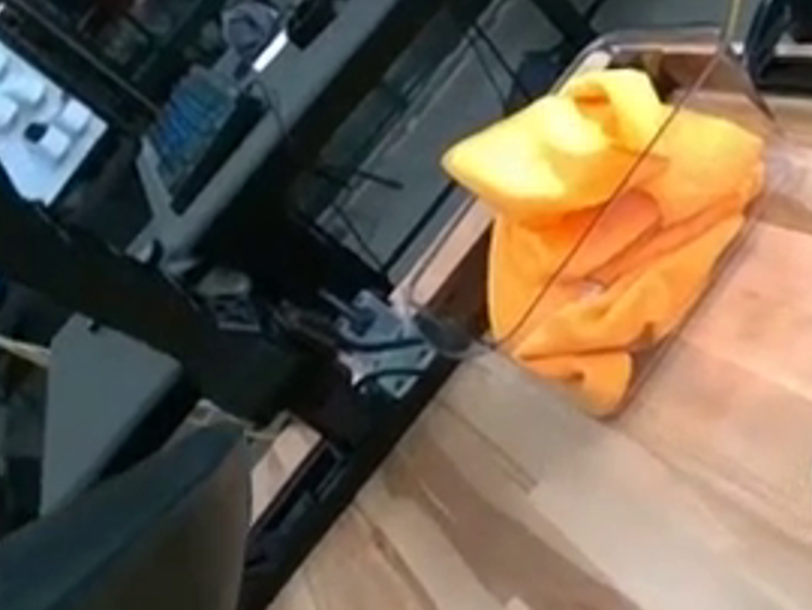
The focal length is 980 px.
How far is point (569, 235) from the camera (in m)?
0.571
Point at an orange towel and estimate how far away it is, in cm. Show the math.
Location: (621, 187)
Opposite edges: (500, 337), (658, 100)
Span in the image = √((658 − 500)² + (337 − 100)²) = 285 px
Actual span ≈ 17.1 cm
Distance from the camera = focal length × actual span ÷ span in the image = 980 × 17.1 ÷ 285 = 58.8 cm
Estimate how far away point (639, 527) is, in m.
0.529
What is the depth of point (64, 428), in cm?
125.1
